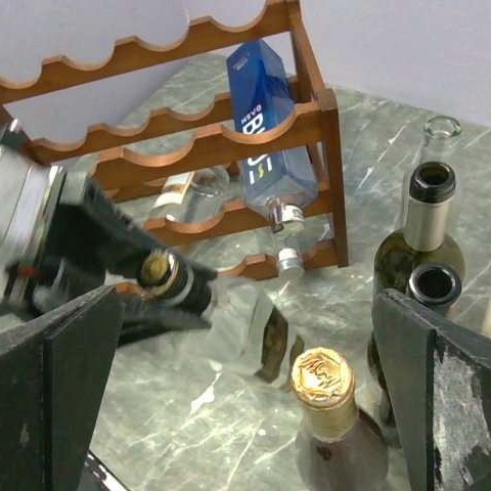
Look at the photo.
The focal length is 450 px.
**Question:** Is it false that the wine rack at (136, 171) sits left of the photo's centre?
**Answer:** no

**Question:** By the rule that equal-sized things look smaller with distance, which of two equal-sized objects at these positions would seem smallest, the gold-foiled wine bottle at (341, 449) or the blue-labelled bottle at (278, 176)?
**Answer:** the blue-labelled bottle

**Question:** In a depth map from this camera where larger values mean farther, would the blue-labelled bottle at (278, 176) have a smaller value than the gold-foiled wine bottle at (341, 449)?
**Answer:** no

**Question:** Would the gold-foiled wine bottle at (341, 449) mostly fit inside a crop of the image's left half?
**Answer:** no

